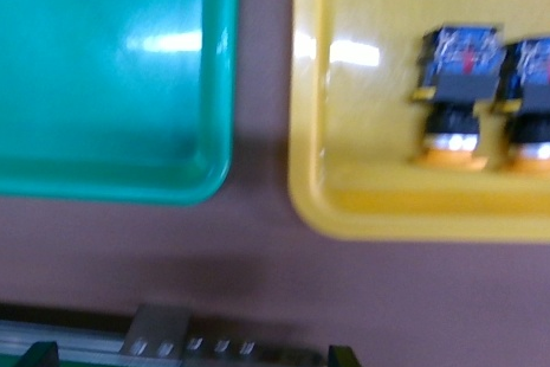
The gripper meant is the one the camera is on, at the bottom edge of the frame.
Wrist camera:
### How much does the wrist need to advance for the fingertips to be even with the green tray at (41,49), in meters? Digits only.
0.132

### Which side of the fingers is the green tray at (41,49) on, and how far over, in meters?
left 0.101

